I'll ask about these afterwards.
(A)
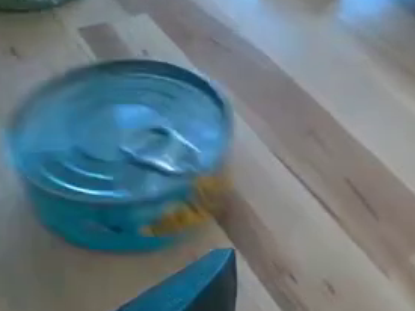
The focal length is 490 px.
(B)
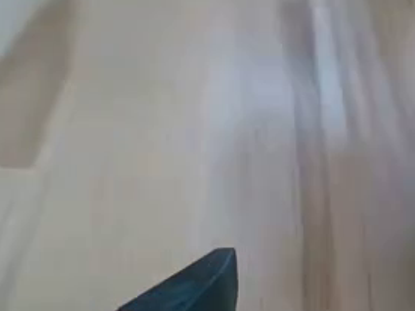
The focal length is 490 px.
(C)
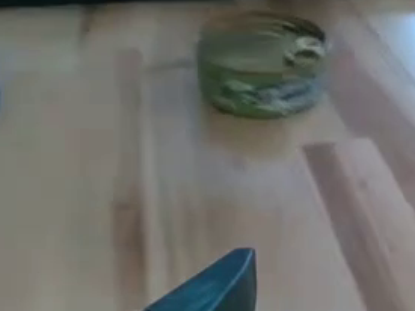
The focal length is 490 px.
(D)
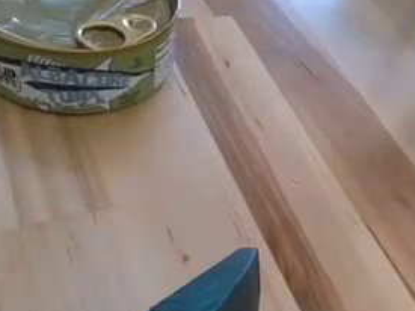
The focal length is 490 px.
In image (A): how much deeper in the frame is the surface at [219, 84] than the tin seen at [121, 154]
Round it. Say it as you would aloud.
Nine centimetres
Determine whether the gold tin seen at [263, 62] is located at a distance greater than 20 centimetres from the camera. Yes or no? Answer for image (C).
Yes
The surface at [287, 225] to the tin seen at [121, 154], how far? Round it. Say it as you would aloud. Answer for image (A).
Seven centimetres
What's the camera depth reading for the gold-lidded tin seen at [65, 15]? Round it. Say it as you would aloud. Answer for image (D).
Twenty-two centimetres
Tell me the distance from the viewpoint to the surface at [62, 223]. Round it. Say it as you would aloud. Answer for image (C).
Twenty-five centimetres
